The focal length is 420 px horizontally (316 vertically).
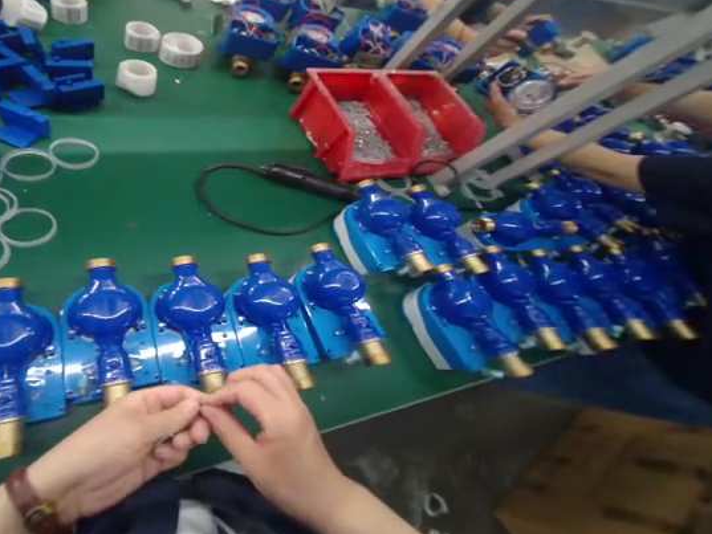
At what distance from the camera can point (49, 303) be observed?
44.2 centimetres

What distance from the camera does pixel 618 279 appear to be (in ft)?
2.75

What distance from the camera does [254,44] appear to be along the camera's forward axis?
719 mm

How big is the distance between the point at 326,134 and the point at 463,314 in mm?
429

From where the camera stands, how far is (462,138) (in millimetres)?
881

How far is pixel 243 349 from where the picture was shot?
0.48 meters

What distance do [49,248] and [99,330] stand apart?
188 millimetres

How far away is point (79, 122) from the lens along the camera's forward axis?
0.54 meters

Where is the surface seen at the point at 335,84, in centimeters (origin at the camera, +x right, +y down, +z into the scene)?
(-3.1, -46.3, 77.3)

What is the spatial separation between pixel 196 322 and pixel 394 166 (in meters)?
0.53

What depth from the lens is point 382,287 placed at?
711 mm

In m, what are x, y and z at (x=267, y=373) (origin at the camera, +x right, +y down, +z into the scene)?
(-0.068, 0.106, 0.330)

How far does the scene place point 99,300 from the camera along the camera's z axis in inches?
14.84

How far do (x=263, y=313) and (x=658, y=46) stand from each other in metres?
0.64

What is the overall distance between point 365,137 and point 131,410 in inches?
27.17

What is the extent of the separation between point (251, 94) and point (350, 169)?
0.31 m

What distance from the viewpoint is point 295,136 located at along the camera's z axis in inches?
29.96

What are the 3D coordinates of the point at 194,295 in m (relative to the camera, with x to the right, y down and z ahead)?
(-0.164, 0.042, 0.422)
